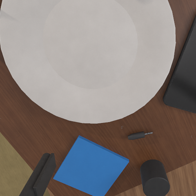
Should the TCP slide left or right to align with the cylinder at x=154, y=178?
right
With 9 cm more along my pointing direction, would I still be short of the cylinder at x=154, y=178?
yes
